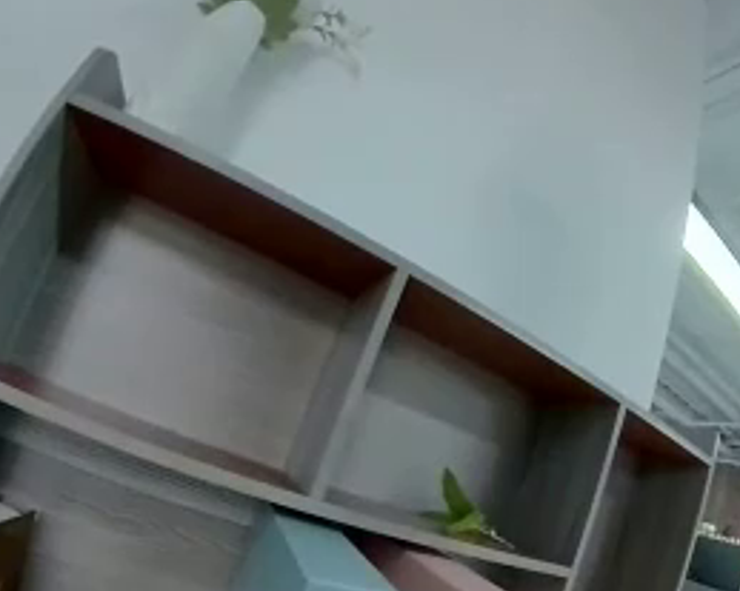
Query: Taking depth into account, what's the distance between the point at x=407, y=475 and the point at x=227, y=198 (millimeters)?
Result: Estimated: 351 millimeters.
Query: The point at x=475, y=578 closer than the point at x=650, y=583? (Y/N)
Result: Y
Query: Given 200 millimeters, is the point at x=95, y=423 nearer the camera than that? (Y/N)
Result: N
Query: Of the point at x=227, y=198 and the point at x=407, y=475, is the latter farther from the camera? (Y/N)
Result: Y
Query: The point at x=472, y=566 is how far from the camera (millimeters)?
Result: It's roughly 459 millimeters from the lens.
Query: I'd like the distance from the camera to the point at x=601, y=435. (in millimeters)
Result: Around 440 millimeters.
